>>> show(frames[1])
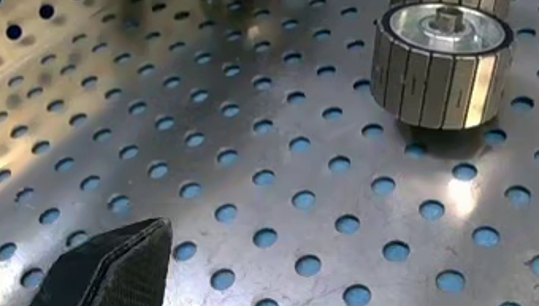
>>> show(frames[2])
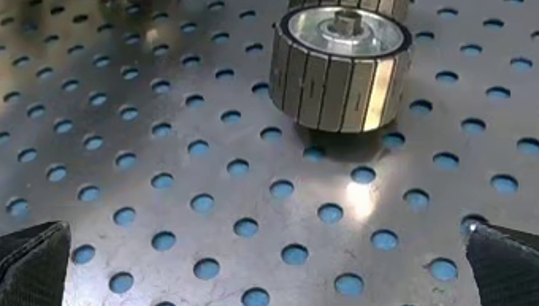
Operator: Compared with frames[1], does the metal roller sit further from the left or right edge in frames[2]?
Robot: Right
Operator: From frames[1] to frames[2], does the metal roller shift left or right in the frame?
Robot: Left
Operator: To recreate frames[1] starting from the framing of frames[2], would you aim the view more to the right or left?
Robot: Left
